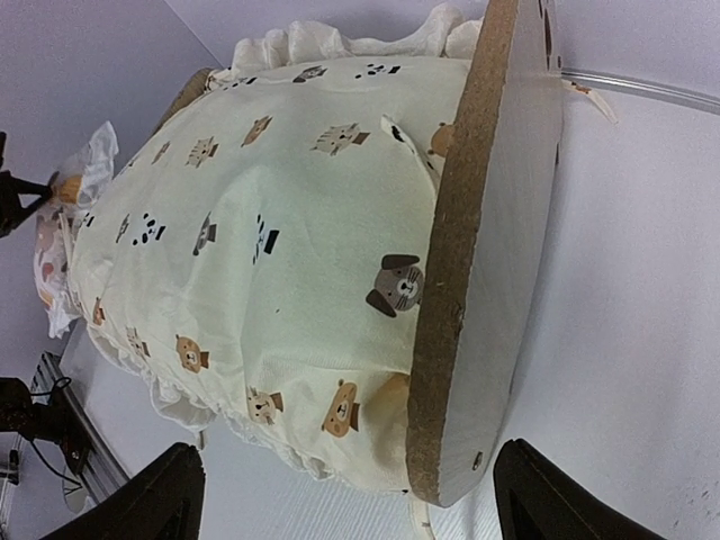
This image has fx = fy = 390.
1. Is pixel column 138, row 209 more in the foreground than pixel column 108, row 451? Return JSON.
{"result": true}
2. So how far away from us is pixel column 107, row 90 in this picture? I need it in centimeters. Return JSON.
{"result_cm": 60.6}
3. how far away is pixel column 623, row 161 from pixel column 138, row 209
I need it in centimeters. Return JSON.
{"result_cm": 47.8}
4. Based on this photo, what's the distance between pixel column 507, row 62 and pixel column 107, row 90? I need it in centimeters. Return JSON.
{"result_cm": 79.1}
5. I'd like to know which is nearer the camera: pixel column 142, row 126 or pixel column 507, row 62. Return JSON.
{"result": "pixel column 507, row 62"}
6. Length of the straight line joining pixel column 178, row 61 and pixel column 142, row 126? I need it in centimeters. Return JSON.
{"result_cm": 16.9}
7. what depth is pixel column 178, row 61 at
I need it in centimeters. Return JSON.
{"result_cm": 70.8}
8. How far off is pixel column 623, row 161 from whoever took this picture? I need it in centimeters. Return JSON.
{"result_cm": 32.8}
